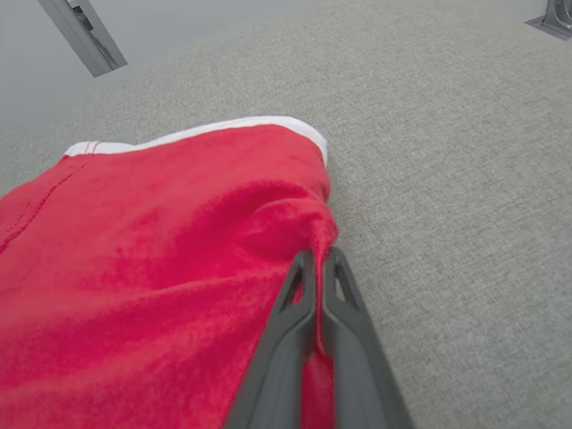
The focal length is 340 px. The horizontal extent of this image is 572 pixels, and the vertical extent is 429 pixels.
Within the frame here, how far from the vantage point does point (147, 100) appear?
283 millimetres

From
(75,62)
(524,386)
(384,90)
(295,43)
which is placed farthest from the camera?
(75,62)

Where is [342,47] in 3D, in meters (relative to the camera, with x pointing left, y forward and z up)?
(-0.045, 0.270, 0.133)

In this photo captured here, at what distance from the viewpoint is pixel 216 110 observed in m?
0.24

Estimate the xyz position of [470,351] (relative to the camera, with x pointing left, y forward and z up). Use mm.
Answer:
(-62, 108, -46)

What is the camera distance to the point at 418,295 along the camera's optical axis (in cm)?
12.5

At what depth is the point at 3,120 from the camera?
0.65 meters

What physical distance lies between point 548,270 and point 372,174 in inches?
3.42

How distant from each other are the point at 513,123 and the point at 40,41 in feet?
2.35

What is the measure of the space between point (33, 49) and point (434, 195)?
2.337 ft

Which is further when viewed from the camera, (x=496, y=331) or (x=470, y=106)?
(x=470, y=106)

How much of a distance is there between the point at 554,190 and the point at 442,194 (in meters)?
0.05

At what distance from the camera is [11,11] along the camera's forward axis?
1.819 ft

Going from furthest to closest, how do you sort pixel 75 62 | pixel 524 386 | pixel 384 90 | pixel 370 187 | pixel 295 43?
pixel 75 62 > pixel 295 43 > pixel 384 90 > pixel 370 187 > pixel 524 386

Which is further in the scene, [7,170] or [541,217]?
[7,170]

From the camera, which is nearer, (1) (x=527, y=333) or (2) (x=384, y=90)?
(1) (x=527, y=333)

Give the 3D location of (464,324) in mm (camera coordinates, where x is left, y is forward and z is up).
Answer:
(-63, 114, -39)

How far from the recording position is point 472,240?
0.13 meters

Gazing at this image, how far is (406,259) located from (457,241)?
23 millimetres

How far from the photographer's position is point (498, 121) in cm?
17.4

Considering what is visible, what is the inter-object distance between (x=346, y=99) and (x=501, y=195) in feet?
0.38

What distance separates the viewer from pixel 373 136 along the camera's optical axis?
0.623 ft

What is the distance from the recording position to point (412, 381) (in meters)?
0.11
